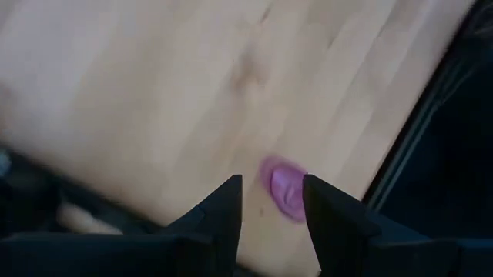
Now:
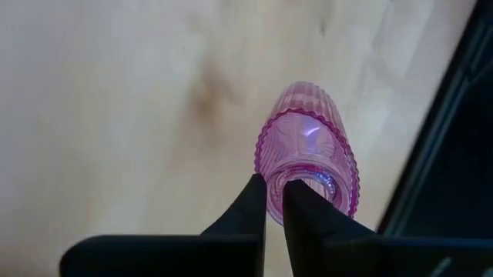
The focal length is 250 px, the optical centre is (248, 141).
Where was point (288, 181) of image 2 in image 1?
on the gripper
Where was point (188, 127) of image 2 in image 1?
[226, 94]
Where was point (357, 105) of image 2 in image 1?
[349, 101]
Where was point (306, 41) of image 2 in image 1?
[316, 50]
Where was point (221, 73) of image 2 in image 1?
[255, 62]
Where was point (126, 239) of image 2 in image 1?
on the gripper
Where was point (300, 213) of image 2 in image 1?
on the gripper
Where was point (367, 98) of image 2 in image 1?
[358, 97]
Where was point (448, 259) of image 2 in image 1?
on the gripper
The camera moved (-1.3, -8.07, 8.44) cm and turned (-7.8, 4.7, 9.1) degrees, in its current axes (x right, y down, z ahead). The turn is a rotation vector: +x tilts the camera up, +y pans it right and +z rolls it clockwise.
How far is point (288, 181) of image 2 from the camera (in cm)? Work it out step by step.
Match in image 1: it moves with the camera, so can't triangulate
Depth by eye ≈ 9.7 cm
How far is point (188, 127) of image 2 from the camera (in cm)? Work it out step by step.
Match in image 1: (226, 94)
Lens distortion: small
With the camera's turn undone = (226, 94) rotated by (7.8, -4.7, -9.1) degrees = (194, 63)
Parallax in y = 63 - 127 = -64 px
Pixels from centre = 63 - 141 = -78 px
Depth = (focal length * move down - pixels from centre * move ahead) / parallax = (250 * (-8.07) - (-78) * 8.44) / (-64) = (-2017.5 - (-658.32)) / (-64) = -1359.18 / (-64) = 21.2 cm
